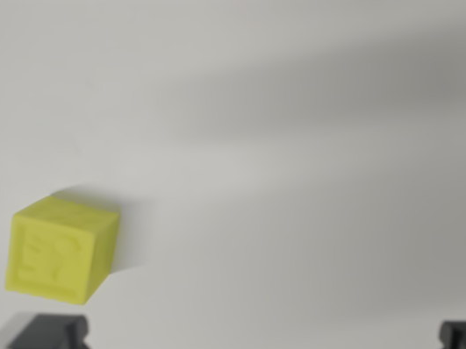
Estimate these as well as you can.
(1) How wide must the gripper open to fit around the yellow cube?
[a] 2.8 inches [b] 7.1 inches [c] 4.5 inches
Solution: a
